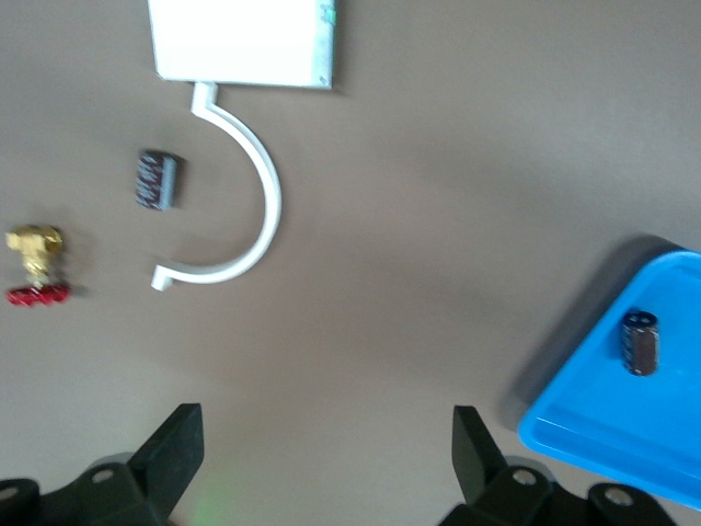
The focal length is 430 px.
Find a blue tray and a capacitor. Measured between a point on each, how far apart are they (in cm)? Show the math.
Blue tray: at (629, 427), depth ≈ 49.4 cm
Capacitor: at (641, 339), depth ≈ 40.9 cm
Gap in the image plane ≈ 12.6 cm
Depth gap = 49.4 - 40.9 = 8.5 cm
Total distance = √(gap in the image plane² + depth gap²) = √(12.6² + 8.5²) = 15.2 cm
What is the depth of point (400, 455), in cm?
52.4
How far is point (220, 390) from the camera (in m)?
0.489
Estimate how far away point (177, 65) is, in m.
0.311
